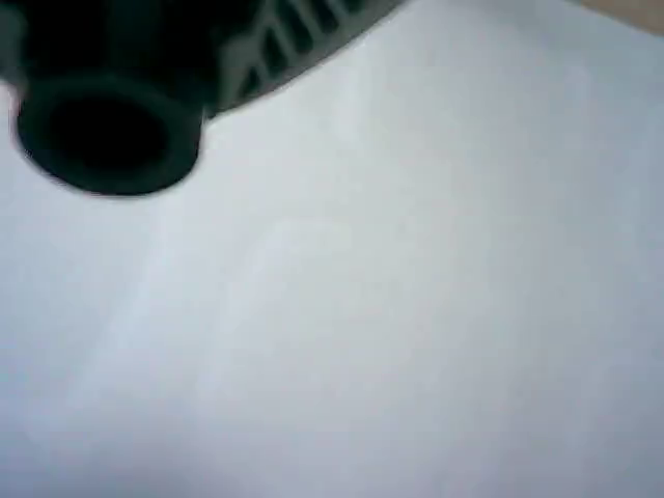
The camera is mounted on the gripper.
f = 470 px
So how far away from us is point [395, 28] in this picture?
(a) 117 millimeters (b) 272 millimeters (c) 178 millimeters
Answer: (c) 178 millimeters
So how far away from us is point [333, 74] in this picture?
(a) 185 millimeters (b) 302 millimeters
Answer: (a) 185 millimeters
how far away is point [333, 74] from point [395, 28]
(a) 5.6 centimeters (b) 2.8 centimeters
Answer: (b) 2.8 centimeters
